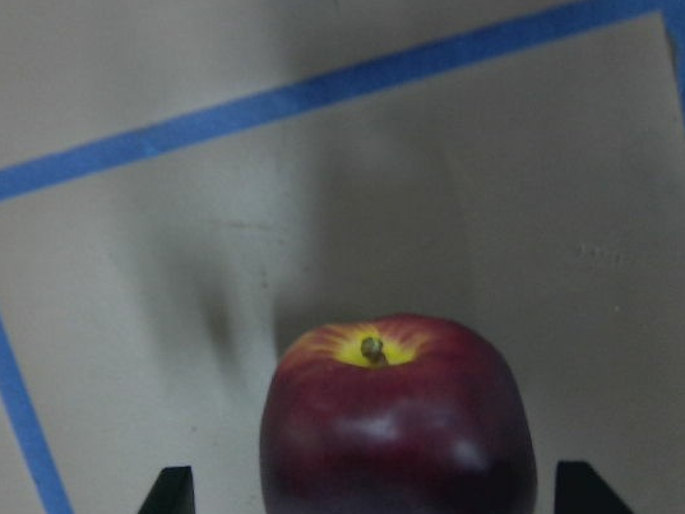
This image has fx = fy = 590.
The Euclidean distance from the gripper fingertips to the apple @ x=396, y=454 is 20 millimeters.
